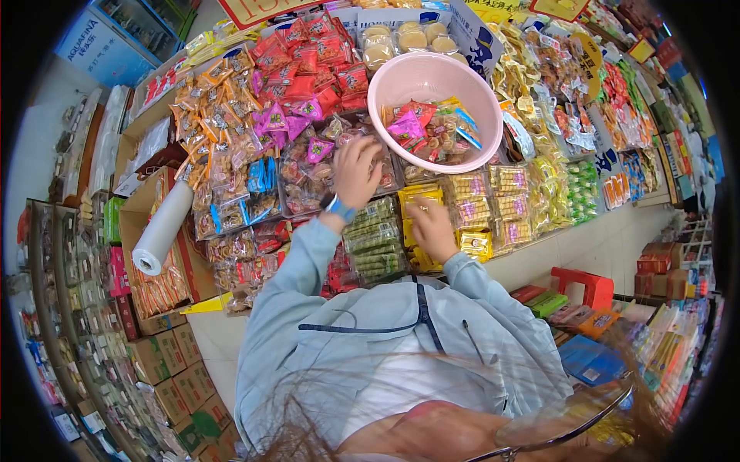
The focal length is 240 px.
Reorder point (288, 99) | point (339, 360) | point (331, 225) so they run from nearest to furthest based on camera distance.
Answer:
point (339, 360), point (331, 225), point (288, 99)

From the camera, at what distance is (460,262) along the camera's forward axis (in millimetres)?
461

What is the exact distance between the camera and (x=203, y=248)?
65.8 centimetres

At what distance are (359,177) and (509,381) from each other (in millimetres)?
382

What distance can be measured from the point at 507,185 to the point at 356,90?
454mm

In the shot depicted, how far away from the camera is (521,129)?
1.746ft

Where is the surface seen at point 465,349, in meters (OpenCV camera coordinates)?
(0.109, 0.126, 0.230)

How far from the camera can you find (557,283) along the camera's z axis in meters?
1.362

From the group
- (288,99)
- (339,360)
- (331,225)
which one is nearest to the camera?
(339,360)

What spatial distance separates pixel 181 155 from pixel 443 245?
0.872 metres

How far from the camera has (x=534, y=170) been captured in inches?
20.72

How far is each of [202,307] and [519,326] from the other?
1.112 meters

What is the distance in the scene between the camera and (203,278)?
618mm

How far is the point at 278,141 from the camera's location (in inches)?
21.67

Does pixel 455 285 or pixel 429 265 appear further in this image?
pixel 429 265

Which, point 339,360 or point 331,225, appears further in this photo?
point 331,225

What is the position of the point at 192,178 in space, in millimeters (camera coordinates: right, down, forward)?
(-523, -175, 553)

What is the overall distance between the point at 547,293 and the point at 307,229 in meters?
1.562

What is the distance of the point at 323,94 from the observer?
1.727 feet

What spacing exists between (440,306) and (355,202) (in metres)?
0.231

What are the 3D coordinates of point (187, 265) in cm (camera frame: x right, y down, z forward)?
(-54.1, 8.8, 55.9)

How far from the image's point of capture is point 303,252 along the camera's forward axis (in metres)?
0.408

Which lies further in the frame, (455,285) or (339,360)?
(455,285)
